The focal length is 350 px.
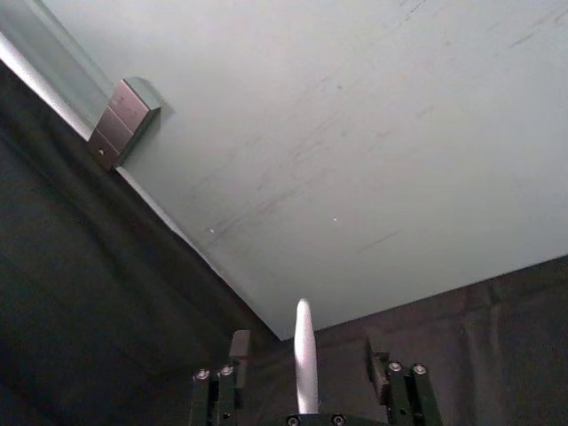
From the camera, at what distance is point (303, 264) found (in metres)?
0.876

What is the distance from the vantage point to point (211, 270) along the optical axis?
986 mm

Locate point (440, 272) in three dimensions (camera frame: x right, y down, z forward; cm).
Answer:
(33.2, 12.4, 73.5)

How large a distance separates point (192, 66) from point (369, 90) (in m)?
0.369

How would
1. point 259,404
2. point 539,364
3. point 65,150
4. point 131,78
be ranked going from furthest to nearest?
point 65,150 > point 131,78 > point 259,404 > point 539,364

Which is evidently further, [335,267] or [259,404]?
[335,267]

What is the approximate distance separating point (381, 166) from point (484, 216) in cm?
21.0

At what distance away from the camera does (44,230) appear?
0.858 meters

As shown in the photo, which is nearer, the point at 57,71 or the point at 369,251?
the point at 369,251

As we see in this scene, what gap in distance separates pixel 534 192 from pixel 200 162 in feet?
2.244

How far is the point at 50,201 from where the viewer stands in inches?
34.58

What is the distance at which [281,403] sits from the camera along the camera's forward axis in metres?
0.424

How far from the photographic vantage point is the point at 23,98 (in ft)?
2.916

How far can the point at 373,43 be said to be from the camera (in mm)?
572

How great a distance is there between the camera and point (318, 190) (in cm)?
75.2

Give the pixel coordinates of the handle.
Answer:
(304, 358)

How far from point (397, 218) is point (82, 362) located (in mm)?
816

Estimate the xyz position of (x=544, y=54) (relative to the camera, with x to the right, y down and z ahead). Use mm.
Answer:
(373, -227, 495)
